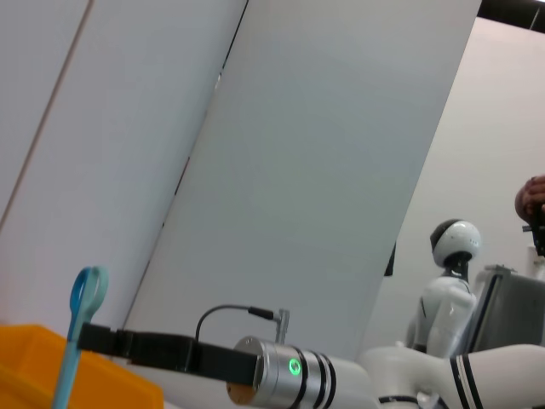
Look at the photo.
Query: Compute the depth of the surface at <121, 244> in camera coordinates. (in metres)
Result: Approximately 0.809 metres
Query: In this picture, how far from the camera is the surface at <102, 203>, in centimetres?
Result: Approximately 71.6 centimetres
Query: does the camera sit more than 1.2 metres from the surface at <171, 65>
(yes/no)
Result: No
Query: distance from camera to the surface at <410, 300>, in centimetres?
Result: Approximately 273.6 centimetres
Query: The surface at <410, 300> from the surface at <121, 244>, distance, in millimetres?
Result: Approximately 2206 millimetres
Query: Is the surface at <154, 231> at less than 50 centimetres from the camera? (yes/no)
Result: No
